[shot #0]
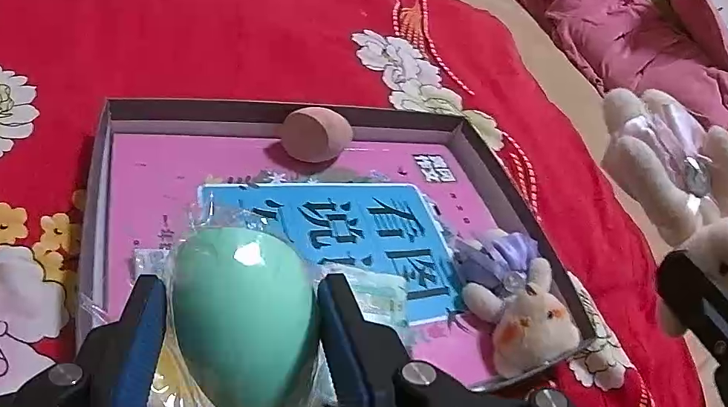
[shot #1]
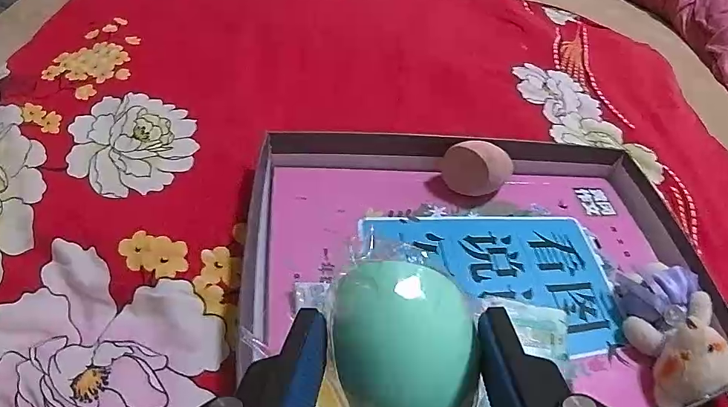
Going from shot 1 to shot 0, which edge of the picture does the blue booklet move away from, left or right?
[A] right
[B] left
[A]

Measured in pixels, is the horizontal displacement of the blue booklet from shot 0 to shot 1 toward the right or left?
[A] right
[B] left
[A]

